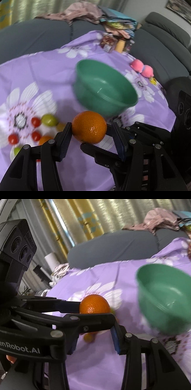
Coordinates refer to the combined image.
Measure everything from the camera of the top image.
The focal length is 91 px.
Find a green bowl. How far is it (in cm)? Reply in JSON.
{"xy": [104, 88], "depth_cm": 34.8}
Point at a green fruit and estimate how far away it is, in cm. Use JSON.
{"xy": [49, 119], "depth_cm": 20.2}
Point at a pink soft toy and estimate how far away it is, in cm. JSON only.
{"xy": [142, 69], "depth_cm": 52.5}
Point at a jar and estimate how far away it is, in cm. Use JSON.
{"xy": [120, 44], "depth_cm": 61.9}
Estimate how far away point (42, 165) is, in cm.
4.5
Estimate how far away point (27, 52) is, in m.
0.367
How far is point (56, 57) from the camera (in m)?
0.392
